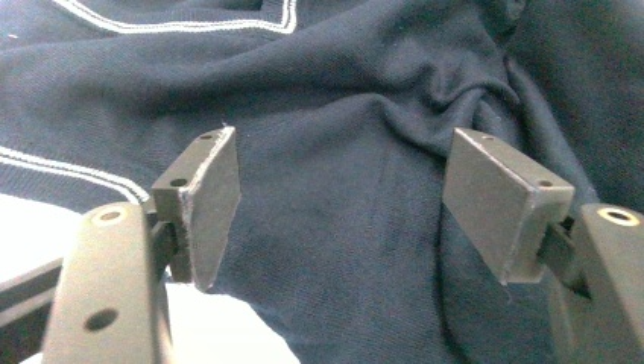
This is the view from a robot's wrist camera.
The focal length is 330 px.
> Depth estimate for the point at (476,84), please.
202 millimetres
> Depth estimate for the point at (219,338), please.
146 millimetres
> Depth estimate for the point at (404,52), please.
202 millimetres
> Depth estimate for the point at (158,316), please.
54 millimetres
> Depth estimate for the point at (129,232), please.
68 millimetres
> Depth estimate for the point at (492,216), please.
91 millimetres
